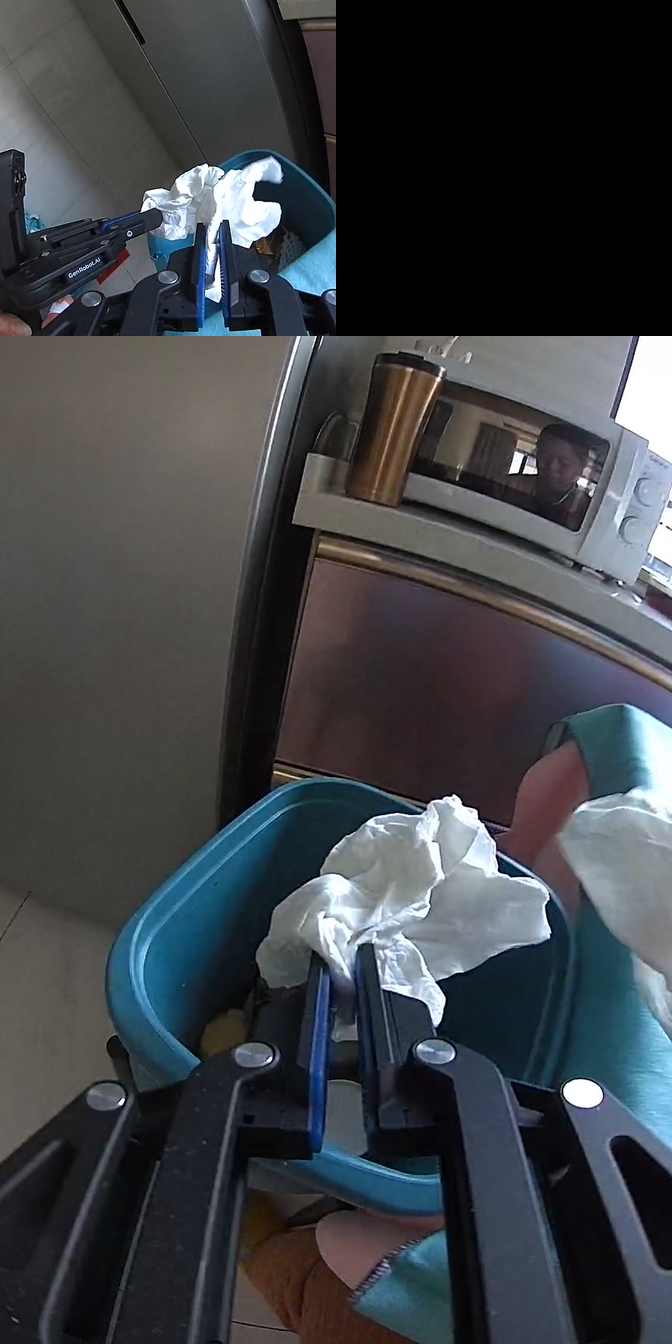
| the spot at column 315, row 120 depth (from camera) | 0.575 metres |
| depth of the teal bin near column 304, row 197 | 0.251 metres |
| camera range gap the spot at column 29, row 137 over the spot at column 208, row 84 | 0.408 metres |
| the spot at column 322, row 140 z-depth | 0.616 metres |
| farther from lens, the spot at column 287, row 124 or the spot at column 174, row 292 | the spot at column 287, row 124 |
